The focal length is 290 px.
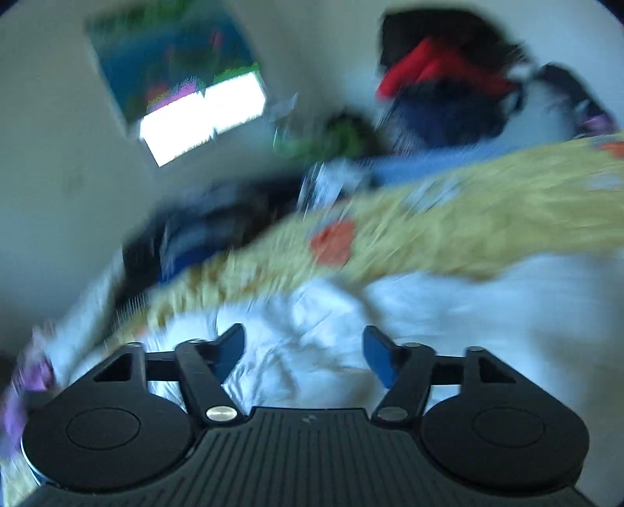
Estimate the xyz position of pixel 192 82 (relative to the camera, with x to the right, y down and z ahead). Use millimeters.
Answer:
(-878, -1352, 1760)

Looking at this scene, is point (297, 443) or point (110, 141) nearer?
point (297, 443)

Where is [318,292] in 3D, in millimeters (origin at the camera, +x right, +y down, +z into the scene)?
(9, 28, 265)

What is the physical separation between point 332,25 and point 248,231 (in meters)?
2.254

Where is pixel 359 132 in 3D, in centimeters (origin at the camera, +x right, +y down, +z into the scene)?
(39.6, -100.1, 207.0)

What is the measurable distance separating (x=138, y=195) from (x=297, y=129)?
1.203 m

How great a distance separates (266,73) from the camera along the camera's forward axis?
2.065m

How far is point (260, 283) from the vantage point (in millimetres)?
424

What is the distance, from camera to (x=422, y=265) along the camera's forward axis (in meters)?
0.294

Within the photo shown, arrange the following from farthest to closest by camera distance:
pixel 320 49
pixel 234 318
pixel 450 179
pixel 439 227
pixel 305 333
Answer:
pixel 320 49 → pixel 450 179 → pixel 439 227 → pixel 234 318 → pixel 305 333

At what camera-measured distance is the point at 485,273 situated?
23.3 cm

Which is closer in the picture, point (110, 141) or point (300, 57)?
point (110, 141)

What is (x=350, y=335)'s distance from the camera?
20.9 centimetres

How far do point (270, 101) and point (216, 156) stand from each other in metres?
0.675

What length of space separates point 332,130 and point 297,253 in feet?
6.271

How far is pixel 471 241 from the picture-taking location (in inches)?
11.10

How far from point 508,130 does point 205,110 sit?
198.2 centimetres

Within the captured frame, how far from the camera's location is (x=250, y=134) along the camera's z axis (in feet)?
6.868

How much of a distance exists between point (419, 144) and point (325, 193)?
32.80 inches

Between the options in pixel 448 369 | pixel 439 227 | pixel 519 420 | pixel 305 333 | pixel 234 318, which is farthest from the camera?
pixel 439 227

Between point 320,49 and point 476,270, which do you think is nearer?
point 476,270

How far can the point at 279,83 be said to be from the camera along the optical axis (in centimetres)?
214.4

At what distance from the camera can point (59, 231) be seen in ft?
4.673
